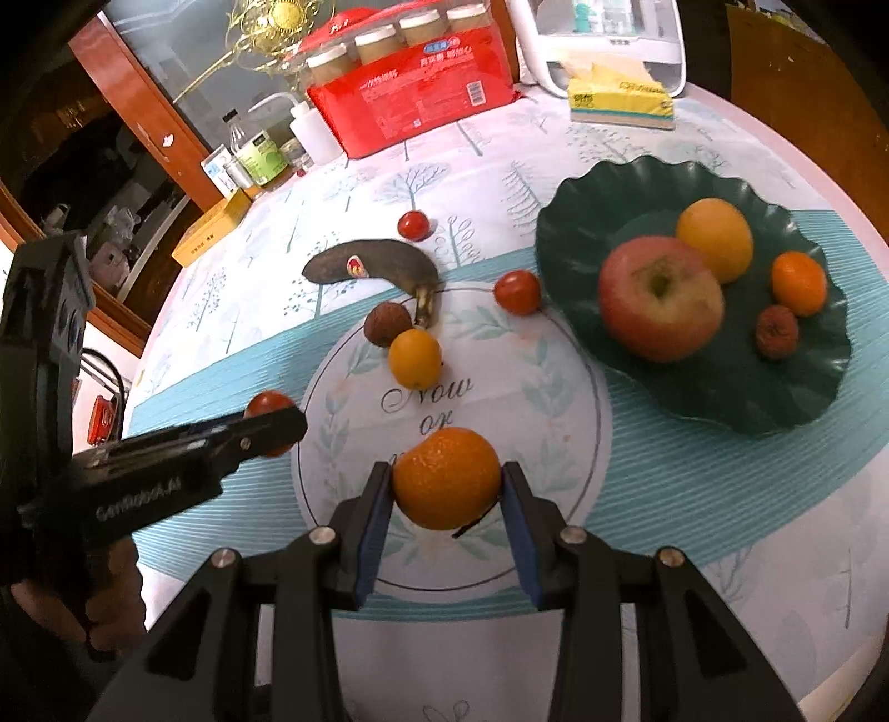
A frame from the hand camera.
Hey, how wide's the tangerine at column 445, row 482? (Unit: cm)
Maybe 3.8 centimetres.
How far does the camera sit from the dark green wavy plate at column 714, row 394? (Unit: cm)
It's 13.3 centimetres away.
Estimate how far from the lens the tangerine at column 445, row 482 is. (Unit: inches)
Maybe 4.1 inches.
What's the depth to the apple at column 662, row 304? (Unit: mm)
Around 124 millimetres.
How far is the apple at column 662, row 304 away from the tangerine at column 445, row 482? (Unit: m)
I get 0.116 metres.
